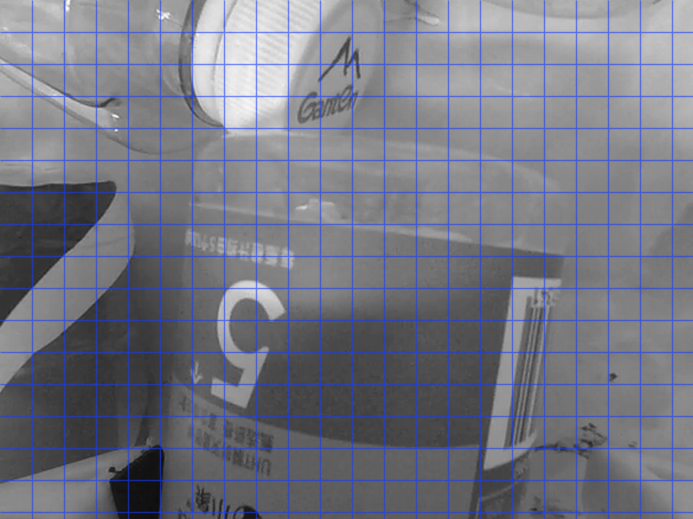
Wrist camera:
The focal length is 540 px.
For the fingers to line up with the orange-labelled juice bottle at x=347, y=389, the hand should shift 0.004 m left.
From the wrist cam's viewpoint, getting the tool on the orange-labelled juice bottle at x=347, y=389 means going up.
